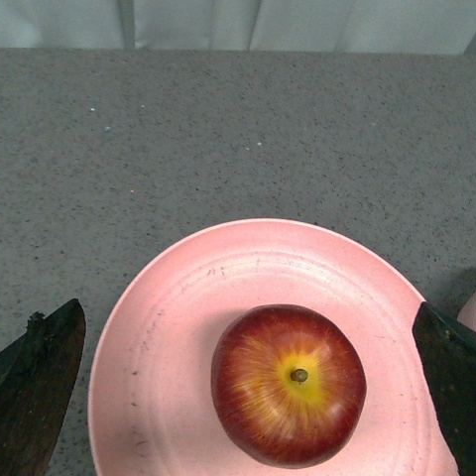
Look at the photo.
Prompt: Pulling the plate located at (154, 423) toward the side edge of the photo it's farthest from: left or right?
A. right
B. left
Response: A. right

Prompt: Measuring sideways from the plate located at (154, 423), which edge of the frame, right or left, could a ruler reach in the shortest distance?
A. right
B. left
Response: B. left

